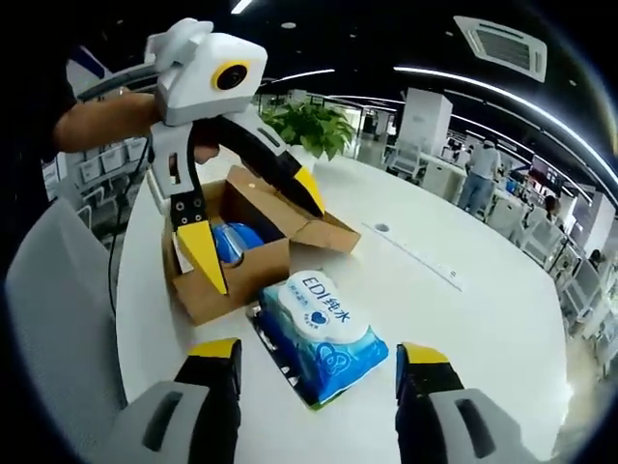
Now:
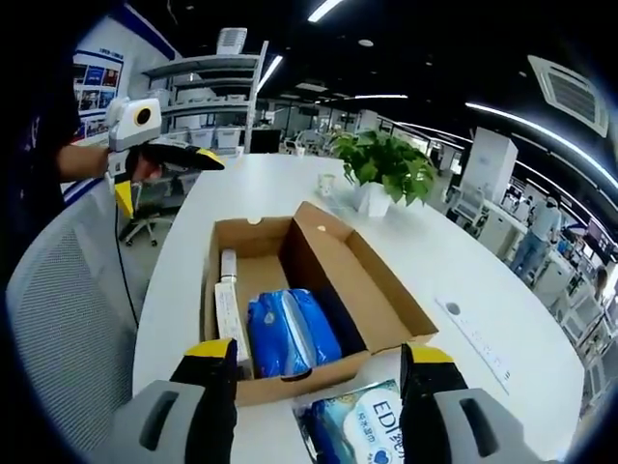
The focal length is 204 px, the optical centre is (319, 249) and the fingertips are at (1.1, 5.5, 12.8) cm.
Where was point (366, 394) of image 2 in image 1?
[295, 274]
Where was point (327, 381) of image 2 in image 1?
[262, 273]
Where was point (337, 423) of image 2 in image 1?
[274, 298]
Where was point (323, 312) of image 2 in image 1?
[255, 233]
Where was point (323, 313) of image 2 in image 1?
[256, 232]
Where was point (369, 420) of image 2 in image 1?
[300, 290]
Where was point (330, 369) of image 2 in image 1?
[260, 257]
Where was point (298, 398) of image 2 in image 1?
[249, 305]
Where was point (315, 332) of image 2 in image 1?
[248, 241]
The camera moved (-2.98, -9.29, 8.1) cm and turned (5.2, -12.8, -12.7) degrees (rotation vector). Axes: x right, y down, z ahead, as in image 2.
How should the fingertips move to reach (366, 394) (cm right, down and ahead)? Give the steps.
Match in image 1: (295, 274)
Lens distortion: too large to triangulate
Estimated depth ≈ 16.2 cm
Right of the camera ≈ 4.7 cm
Down from the camera ≈ 14.5 cm
From the fingertips = (right, down, depth) − fingertips = (4.7, 14.5, 16.2) − (1.1, 5.5, 12.8) = (3.6, 9.0, 3.4) cm
If I closed now, would that point be between the fingertips? no
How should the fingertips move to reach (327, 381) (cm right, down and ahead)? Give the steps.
Match in image 1: (262, 273)
Lens distortion: too large to triangulate
Estimated depth ≈ 18.4 cm
Right of the camera ≈ 0.9 cm
Down from the camera ≈ 14.0 cm
From the fingertips = (right, down, depth) − fingertips = (0.9, 14.0, 18.4) − (1.1, 5.5, 12.8) = (-0.2, 8.5, 5.6) cm
If I closed now, would that point be between the fingertips? no
